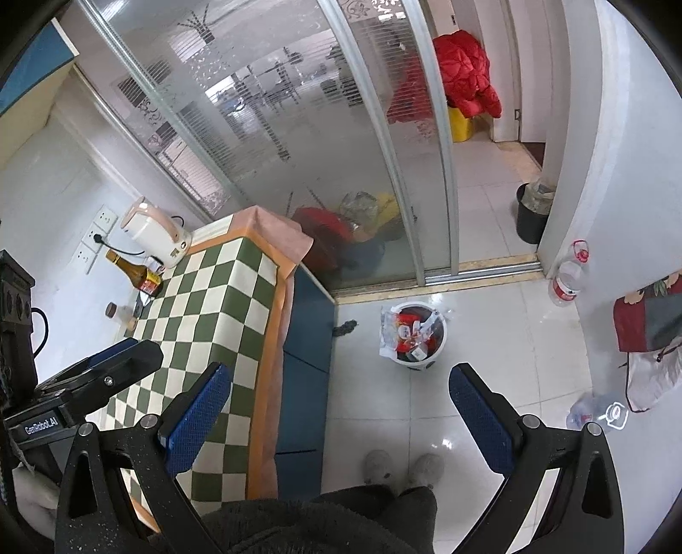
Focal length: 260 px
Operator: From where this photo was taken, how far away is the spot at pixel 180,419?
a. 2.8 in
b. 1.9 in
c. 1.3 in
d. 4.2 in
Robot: a.
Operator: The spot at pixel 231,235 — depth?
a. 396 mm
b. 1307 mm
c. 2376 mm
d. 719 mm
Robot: d.
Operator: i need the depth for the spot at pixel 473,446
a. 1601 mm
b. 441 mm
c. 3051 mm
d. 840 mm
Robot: d.
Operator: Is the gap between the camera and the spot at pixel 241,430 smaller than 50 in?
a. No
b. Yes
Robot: b.
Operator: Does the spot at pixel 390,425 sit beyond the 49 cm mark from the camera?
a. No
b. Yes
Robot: b.
